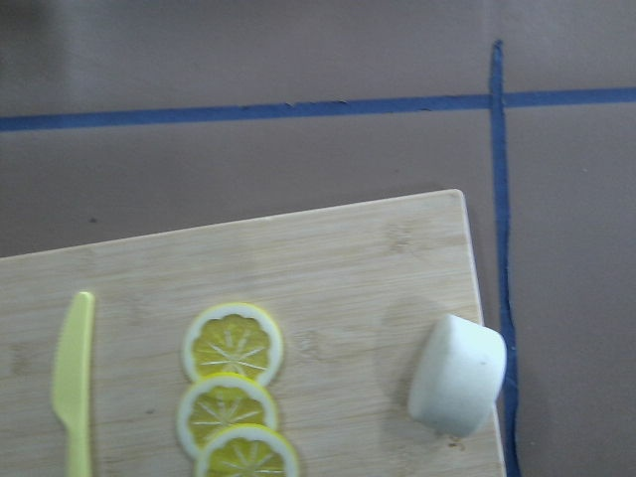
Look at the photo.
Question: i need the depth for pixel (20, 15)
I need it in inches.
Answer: 12.2 in.

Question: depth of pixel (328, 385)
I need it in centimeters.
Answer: 27.8 cm.

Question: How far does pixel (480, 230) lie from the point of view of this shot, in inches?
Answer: 11.7 in.

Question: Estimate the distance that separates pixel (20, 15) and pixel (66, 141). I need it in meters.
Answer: 0.093 m.

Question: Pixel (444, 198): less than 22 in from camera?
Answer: Yep.

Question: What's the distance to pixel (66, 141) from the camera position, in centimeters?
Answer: 30.4 cm.

